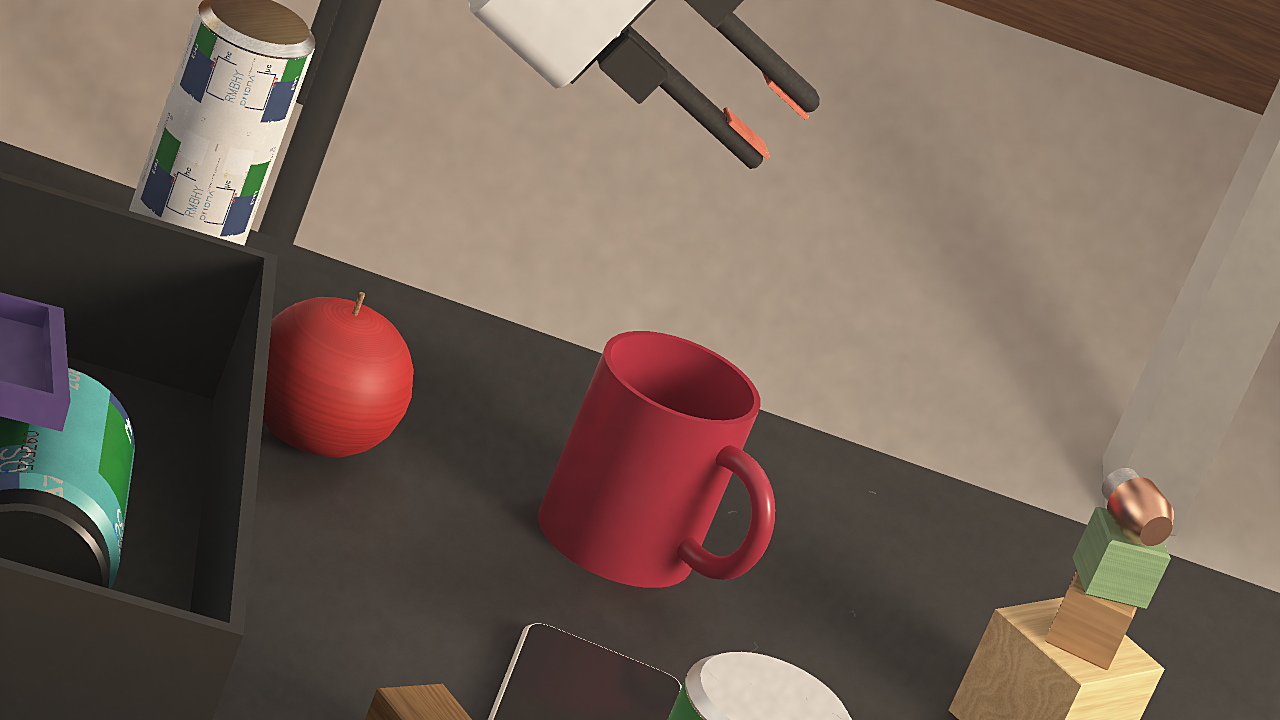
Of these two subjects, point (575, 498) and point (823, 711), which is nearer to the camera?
point (823, 711)

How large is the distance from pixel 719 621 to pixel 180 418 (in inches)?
9.61

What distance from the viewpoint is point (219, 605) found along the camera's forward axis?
1.699 metres

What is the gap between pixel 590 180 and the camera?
3831 mm

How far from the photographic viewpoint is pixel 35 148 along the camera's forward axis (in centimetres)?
352.8

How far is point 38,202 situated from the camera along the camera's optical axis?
1.891 m

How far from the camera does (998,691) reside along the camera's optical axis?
191.4 cm

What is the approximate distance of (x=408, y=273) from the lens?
3.567 m

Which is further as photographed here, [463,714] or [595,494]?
[595,494]

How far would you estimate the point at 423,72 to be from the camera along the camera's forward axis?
389.9 cm

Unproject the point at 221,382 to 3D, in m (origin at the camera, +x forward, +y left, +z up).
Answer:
(1.926, 0.178, -0.010)

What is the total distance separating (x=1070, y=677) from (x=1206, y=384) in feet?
5.618

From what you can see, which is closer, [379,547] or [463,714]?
[463,714]

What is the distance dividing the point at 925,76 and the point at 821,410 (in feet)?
2.459

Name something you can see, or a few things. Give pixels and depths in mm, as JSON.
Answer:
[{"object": "can", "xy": [225, 117], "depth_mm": 1958}, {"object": "plug", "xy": [1138, 507], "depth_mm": 1866}]

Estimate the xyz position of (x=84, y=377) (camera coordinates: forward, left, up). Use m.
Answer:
(1.772, 0.217, -0.007)

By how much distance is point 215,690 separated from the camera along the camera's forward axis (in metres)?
1.660

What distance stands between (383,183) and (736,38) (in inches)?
64.62
